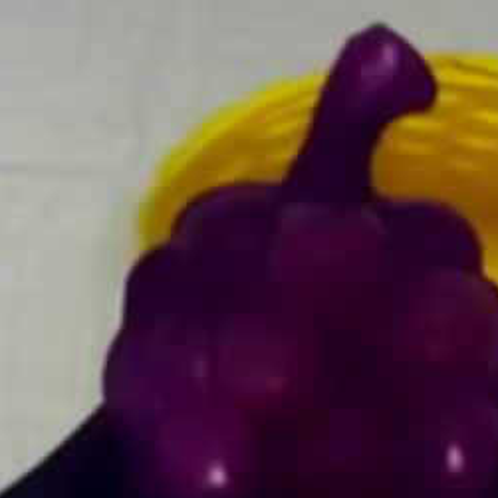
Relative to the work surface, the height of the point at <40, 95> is 0 mm.
